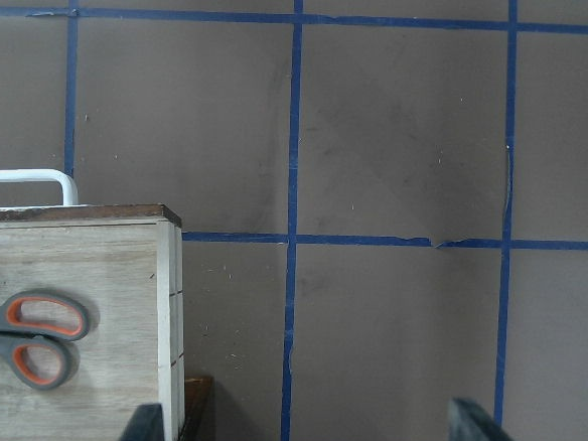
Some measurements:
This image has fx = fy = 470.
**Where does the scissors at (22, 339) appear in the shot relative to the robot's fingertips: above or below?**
above

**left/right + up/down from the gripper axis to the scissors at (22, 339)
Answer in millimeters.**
left: 212 mm / down: 43 mm

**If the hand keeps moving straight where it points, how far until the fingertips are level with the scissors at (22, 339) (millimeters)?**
212 mm

